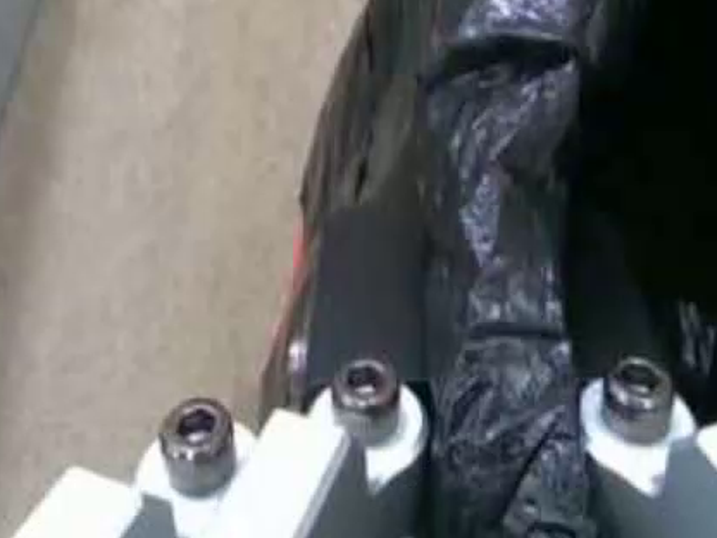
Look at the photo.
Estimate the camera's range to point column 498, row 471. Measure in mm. around 93mm
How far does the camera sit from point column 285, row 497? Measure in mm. around 85mm
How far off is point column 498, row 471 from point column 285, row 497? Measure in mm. around 24mm
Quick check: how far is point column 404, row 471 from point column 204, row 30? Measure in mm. around 507mm
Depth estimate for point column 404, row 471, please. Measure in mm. around 97mm
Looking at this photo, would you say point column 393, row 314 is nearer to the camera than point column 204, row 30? yep
